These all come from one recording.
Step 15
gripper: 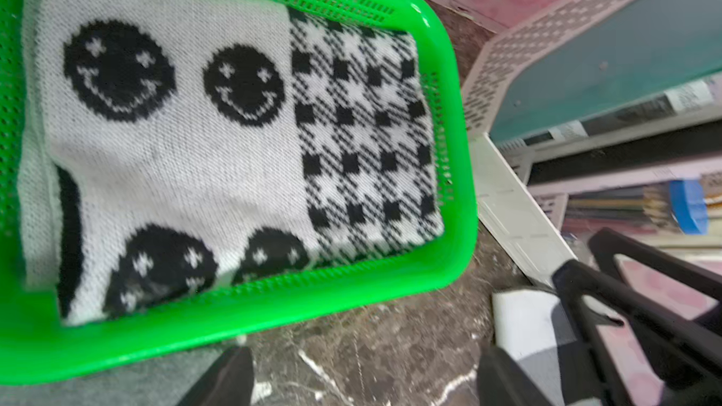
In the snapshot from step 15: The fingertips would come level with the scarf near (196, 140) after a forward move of 173 mm.
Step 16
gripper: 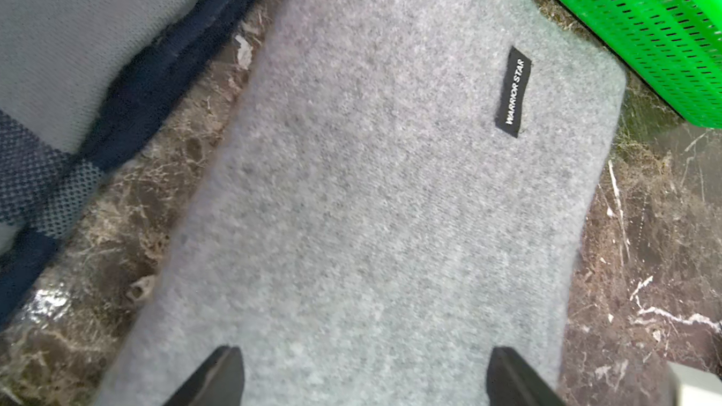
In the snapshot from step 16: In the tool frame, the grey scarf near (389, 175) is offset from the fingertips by 12 mm right, 1 mm up and 94 mm forward.
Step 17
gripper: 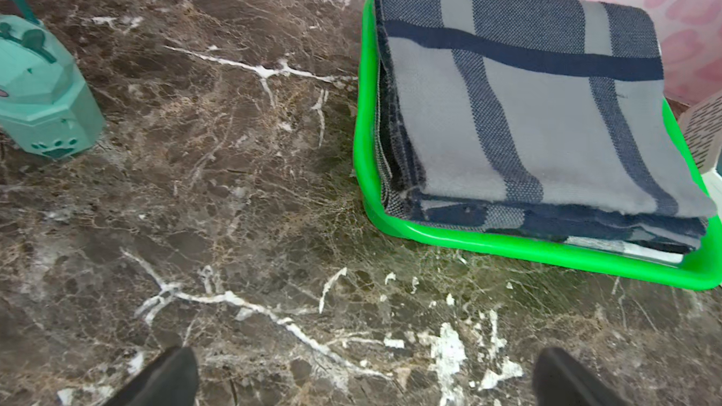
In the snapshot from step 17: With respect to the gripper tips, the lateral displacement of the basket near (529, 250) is 125 mm right.
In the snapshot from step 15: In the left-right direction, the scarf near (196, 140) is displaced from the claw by 121 mm left.
